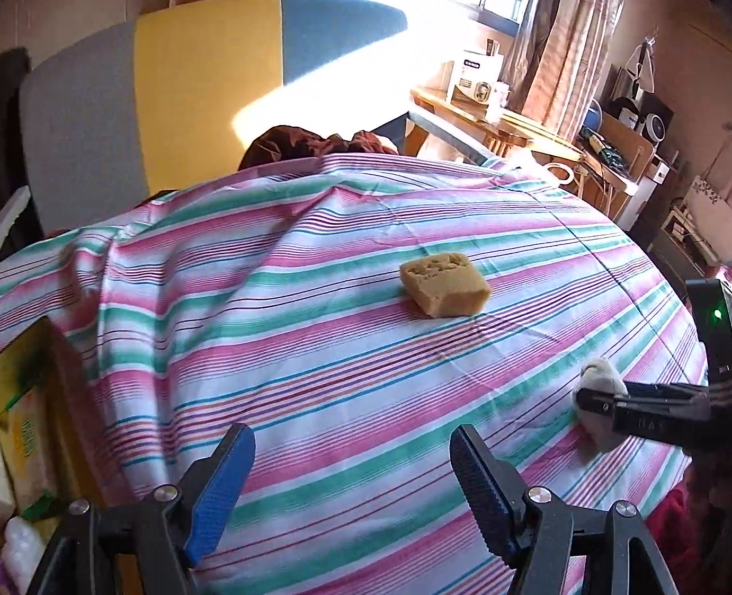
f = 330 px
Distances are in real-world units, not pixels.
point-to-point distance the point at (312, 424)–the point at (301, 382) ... 3 centimeters
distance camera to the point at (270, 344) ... 24 centimeters
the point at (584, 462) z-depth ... 21 centimeters
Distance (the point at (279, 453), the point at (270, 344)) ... 9 centimeters
